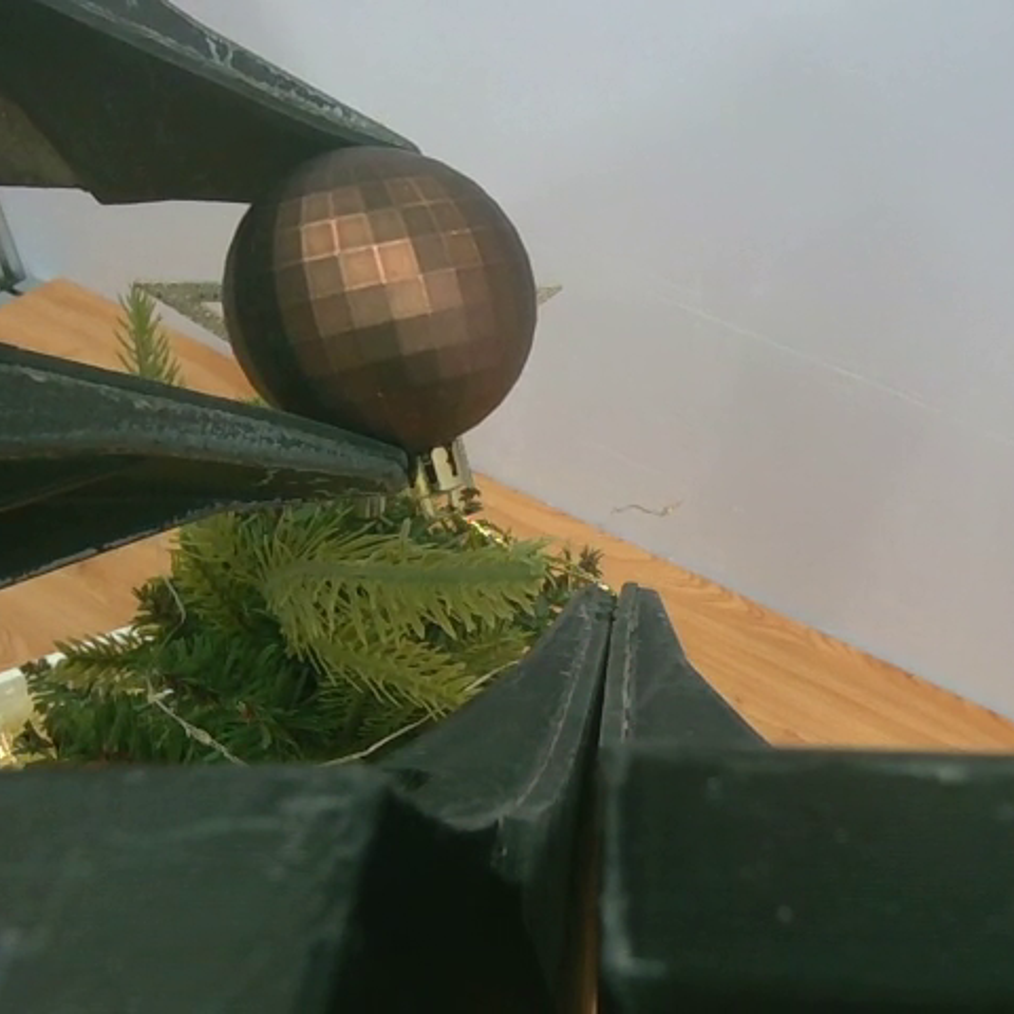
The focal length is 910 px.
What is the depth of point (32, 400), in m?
0.10
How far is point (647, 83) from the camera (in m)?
0.52
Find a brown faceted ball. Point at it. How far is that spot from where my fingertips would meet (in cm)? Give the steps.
Where the fingertips would meet: at (607, 611), depth ≈ 14.9 cm
Brown faceted ball: at (374, 273), depth ≈ 12.5 cm
Forward = object depth - fingertip depth = 12.5 - 14.9 = -2.4 cm
Right of the fingertips ≈ -3.1 cm
Down from the fingertips ≈ -4.9 cm
Distance = sqrt(forward^2 + right^2 + down^2) = sqrt((-2.4)^2 + (-3.1)^2 + (-4.9)^2) = 6.3 cm
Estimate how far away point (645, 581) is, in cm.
74.2
